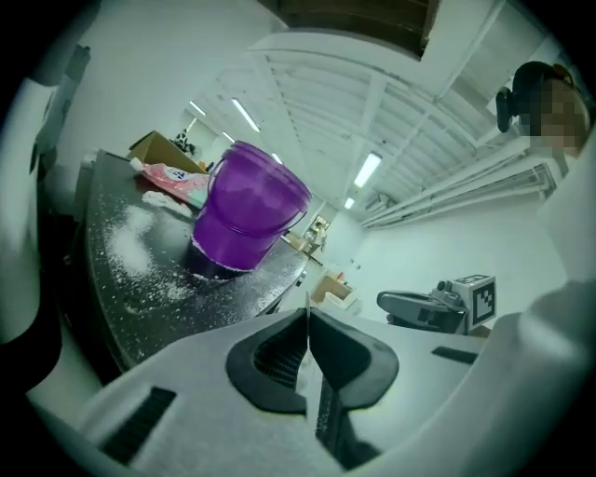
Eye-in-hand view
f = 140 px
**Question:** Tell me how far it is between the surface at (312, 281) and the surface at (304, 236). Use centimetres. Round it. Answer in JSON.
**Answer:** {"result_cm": 210}

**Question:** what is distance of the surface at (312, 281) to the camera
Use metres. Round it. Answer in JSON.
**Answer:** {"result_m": 3.67}

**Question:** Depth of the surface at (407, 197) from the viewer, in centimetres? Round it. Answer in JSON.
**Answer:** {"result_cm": 245}

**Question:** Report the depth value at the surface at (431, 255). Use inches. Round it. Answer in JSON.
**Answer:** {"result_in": 58}

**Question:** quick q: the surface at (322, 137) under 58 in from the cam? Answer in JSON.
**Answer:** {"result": false}

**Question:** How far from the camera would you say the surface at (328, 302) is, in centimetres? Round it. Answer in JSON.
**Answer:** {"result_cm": 236}

